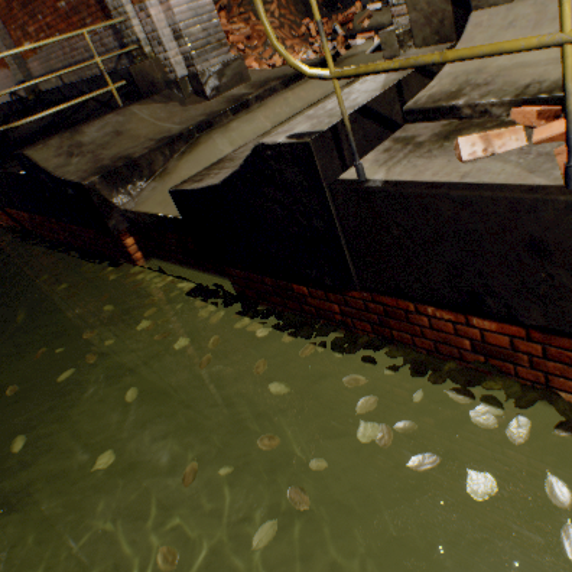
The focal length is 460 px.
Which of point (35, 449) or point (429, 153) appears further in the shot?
point (35, 449)

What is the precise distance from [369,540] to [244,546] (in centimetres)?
181

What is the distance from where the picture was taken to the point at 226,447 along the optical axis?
714 centimetres

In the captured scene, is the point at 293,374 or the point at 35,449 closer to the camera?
the point at 293,374

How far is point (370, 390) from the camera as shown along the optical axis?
3.65m

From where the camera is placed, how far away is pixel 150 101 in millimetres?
6300

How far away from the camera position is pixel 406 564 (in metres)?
4.93

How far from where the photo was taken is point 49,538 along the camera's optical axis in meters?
8.09

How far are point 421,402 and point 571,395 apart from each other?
1.12 m

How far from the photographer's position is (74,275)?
792 centimetres

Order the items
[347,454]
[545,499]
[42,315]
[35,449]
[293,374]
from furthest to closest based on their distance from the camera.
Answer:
[42,315]
[35,449]
[347,454]
[293,374]
[545,499]

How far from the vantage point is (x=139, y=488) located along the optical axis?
25.7ft

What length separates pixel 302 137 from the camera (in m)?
2.36

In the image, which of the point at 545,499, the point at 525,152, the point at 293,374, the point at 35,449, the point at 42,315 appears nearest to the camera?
the point at 525,152

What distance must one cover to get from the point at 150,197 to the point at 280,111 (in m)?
1.76

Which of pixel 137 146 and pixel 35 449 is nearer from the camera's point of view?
pixel 137 146

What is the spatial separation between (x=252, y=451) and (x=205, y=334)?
192 cm

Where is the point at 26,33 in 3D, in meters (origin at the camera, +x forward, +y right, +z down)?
(8.87, -5.01, -4.93)

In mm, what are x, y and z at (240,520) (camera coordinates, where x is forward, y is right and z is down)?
(6540, -567, 3043)

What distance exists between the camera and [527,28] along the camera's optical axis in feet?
9.21

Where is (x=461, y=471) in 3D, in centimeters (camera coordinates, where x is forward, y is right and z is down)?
(348, 130, 134)

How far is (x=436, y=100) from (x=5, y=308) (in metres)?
13.3

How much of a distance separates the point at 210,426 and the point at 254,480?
116cm
